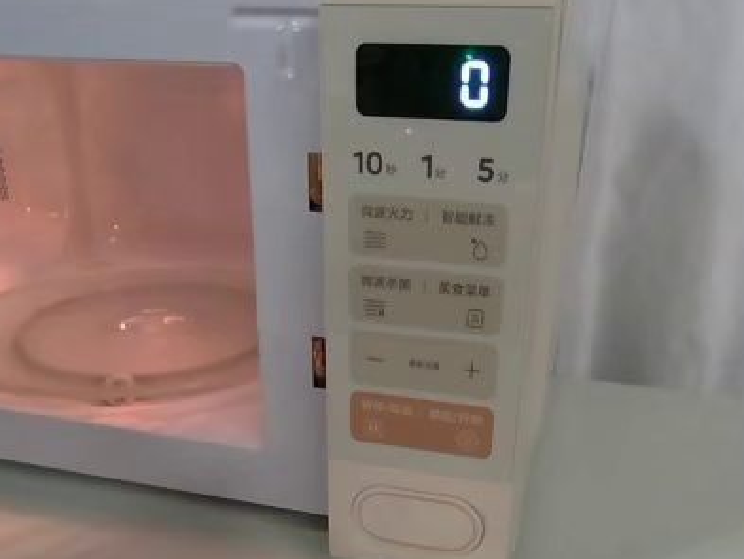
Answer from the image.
<question>From end to end, how long is the button @ (417, 522)?</question>
<answer>56 millimeters</answer>
<question>What's the spatial distance between the button @ (417, 522) and the display @ (432, 82)?</question>
<answer>177 millimeters</answer>
<question>How far does the camera sit from the display @ (432, 82)?</question>
<answer>249 millimeters</answer>
